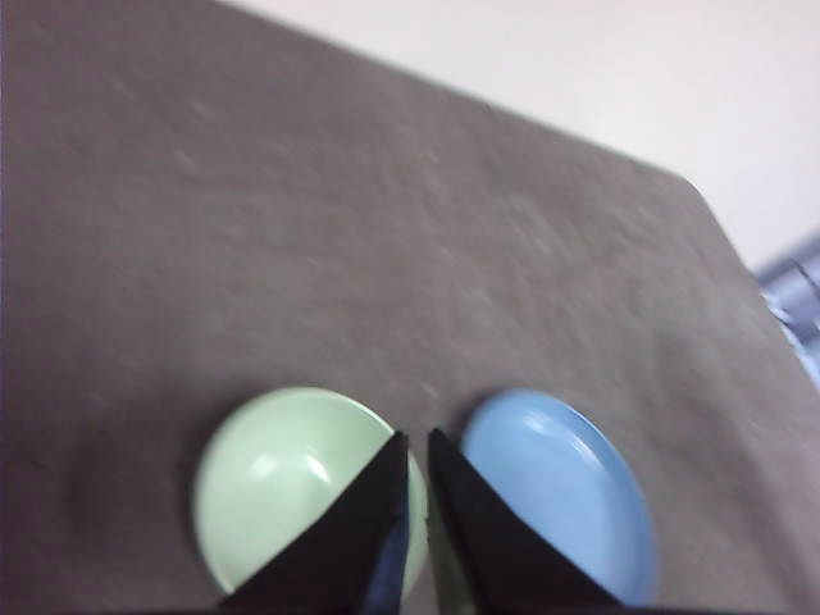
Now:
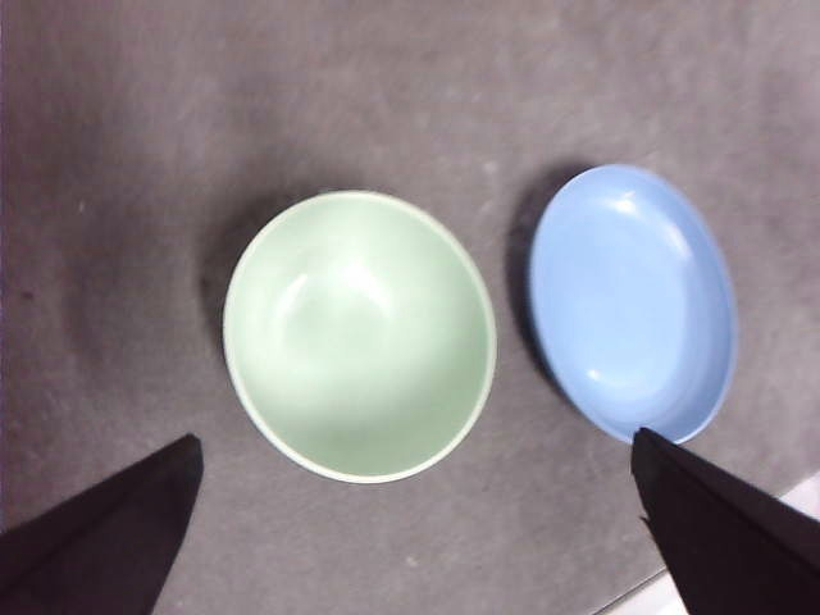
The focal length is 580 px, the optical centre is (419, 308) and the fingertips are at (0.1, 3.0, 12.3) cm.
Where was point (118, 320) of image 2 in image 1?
[106, 491]
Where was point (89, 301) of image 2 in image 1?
[87, 473]
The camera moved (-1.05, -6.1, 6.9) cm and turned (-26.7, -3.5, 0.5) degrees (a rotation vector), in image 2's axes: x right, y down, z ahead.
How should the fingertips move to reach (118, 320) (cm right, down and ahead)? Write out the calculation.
Match in image 1: (106, 491)
Lens distortion: small
With the camera's turn undone = (106, 491) rotated by (26.7, 3.5, -0.5) degrees = (161, 215)
Parallax in y = 215 − 320 = -105 px
Pixels from centre = 215 − 308 = -93 px
Depth = (focal length × move down − pixels from centre × move ahead) / parallax = (580 × (-6.1) − (-93) × 6.9) / (-105) = (-3538 − (-641.7)) / (-105) = -2896.3 / (-105) = 27.6 cm
Right of the camera = (x − centre x) × depth / focal length = (118 − 419) × 27.6 / 580 = -14.3 cm
Down from the camera = (y − centre y) × depth / focal length = (320 − 308) × 27.6 / 580 = 0.6 cm
Offset = (right, down, depth) − fingertips = (-14.3, 0.6, 27.6) − (0.1, 3.0, 12.3) = (-14.4, -2.4, 15.3) cm
Between the fingers? no
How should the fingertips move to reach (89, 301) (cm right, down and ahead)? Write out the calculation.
Match in image 1: (87, 473)
Lens distortion: small
With the camera's turn undone = (87, 473) rotated by (26.7, 3.5, -0.5) degrees = (139, 199)
Parallax in y = 199 − 301 = -102 px
Pixels from centre = 199 − 308 = -109 px
Depth = (focal length × move down − pixels from centre × move ahead) / parallax = (580 × (-6.1) − (-109) × 6.9) / (-102) = (-3538 − (-752.1)) / (-102) = -2785.9 / (-102) = 27.3 cm
Right of the camera = (x − centre x) × depth / focal length = (89 − 419) × 27.3 / 580 = -15.5 cm
Down from the camera = (y − centre y) × depth / focal length = (301 − 308) × 27.3 / 580 = -0.3 cm
Offset = (right, down, depth) − fingertips = (-15.5, -0.3, 27.3) − (0.1, 3.0, 12.3) = (-15.6, -3.3, 15.0) cm
Between the fingers? no
